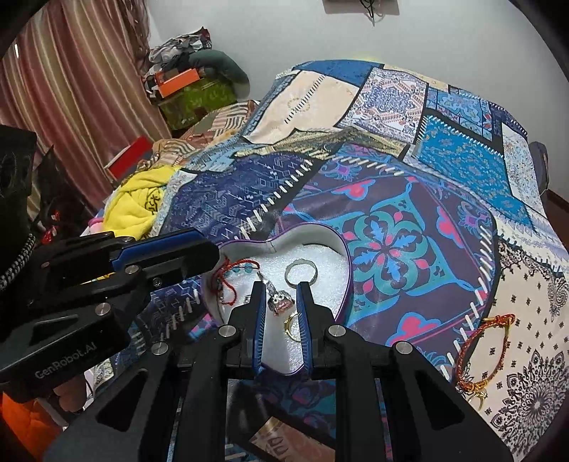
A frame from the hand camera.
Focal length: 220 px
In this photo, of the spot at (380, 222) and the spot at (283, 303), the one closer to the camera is the spot at (283, 303).
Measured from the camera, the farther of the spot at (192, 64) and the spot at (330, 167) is the spot at (192, 64).
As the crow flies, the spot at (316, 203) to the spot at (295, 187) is 1.3 in.
